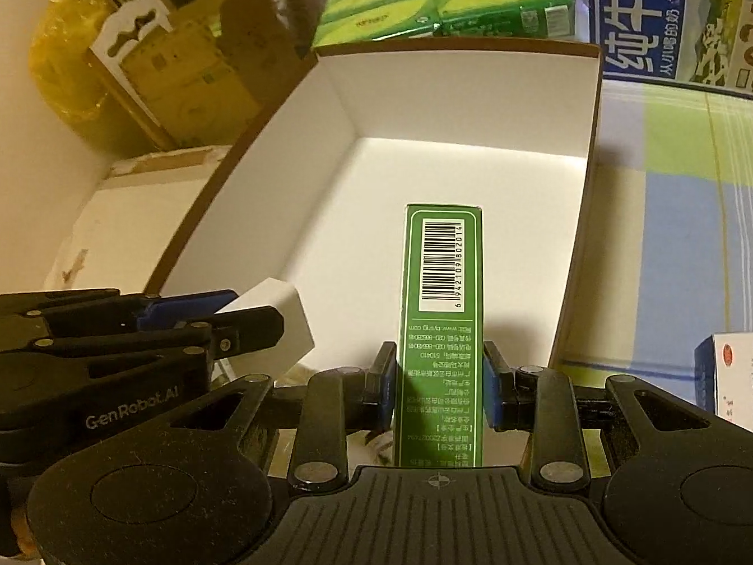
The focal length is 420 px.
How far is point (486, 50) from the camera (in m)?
0.287
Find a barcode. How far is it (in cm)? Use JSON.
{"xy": [440, 236], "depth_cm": 14.3}
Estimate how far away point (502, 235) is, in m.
0.325
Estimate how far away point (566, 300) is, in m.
0.165
